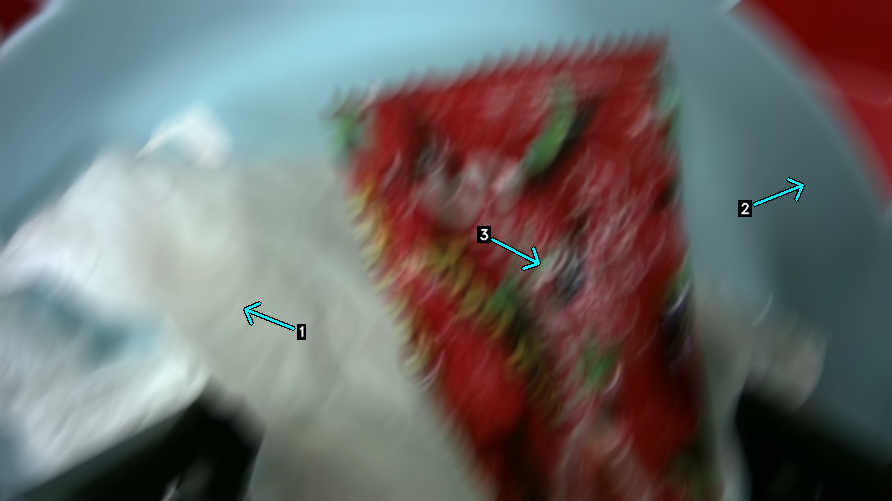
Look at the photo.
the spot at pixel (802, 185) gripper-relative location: Right by 6.8 cm, up by 3.4 cm, forward by 3.1 cm.
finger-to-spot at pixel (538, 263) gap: 3.0 cm.
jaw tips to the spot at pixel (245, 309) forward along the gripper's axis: 0.5 cm.
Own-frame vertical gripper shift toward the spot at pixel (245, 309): Up.
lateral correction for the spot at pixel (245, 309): Left.
